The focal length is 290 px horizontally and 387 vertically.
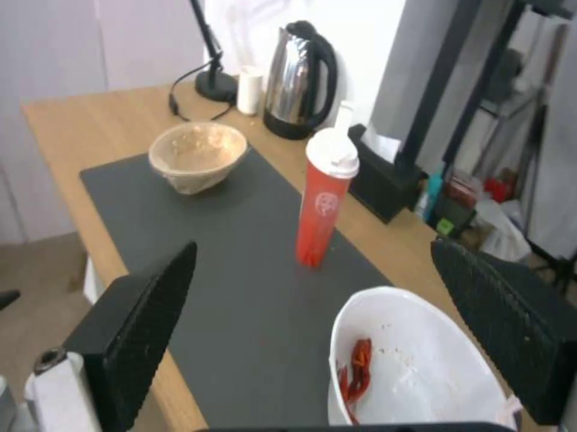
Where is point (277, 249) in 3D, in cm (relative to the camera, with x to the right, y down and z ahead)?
(-2.3, 4.8, 58.2)

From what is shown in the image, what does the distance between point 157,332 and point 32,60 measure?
1364mm

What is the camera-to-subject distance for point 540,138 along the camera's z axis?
208.1 centimetres

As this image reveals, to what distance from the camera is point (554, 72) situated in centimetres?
199.1

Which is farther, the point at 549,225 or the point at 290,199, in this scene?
the point at 549,225

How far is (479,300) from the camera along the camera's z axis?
96mm

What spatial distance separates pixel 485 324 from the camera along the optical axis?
9.5 centimetres

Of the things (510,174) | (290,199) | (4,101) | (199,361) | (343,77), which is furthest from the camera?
(510,174)

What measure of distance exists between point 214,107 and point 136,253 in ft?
1.645

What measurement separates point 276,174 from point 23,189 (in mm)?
1208

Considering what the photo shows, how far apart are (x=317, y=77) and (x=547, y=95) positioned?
2.155 m

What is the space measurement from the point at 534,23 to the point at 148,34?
7.789 feet

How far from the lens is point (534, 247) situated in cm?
240.1

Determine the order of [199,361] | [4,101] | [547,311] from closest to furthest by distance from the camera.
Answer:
[547,311]
[199,361]
[4,101]

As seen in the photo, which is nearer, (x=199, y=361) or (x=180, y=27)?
(x=199, y=361)

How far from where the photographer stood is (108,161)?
628mm

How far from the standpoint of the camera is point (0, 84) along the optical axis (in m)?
1.026

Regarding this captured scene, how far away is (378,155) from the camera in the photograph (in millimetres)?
739

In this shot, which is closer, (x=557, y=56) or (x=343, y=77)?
(x=343, y=77)

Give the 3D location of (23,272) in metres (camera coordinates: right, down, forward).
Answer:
(-1.184, 0.184, 1.285)

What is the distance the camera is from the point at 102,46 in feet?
3.555

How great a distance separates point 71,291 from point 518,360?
5.262 ft

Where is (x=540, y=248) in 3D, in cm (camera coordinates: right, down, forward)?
(207.5, 19.3, 238.6)
